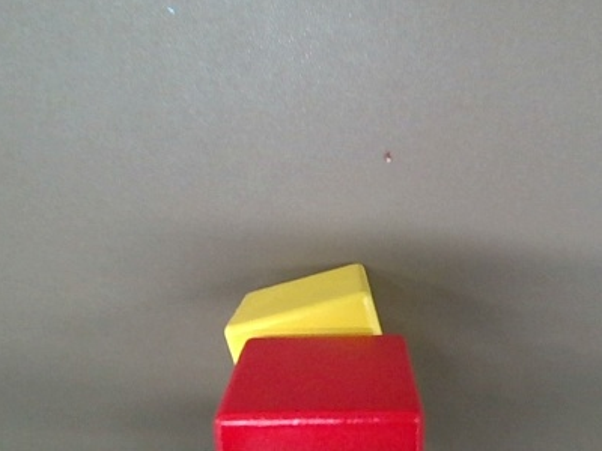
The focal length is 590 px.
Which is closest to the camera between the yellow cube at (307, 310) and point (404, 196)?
Looks like the yellow cube at (307, 310).
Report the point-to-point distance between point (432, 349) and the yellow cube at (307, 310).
7.2cm or so.
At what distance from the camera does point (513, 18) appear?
Point (513, 18) sits about 21.6cm away.
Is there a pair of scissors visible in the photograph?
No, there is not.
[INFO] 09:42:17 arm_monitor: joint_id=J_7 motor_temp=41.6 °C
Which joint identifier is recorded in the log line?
The recorded joint identifier is J_7.
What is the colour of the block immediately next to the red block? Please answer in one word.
Yellow
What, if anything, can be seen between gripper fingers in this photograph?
Nothing; no gripper fingers are visible.
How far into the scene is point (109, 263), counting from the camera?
23.9cm, roughly.
